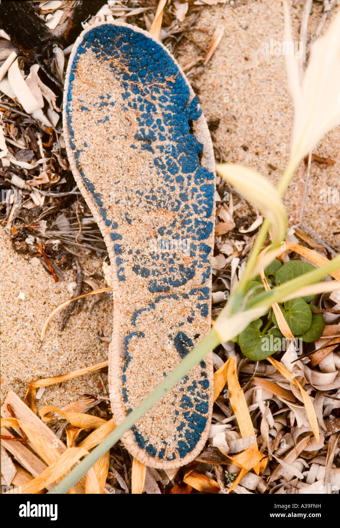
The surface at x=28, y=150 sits 325 mm from the camera.
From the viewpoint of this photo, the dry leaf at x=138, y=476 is 294 mm away.
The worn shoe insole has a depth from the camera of 314 mm.
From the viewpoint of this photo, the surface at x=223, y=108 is 341 mm away.
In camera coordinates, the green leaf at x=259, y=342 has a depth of 304 mm.
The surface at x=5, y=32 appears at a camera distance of 315 mm.
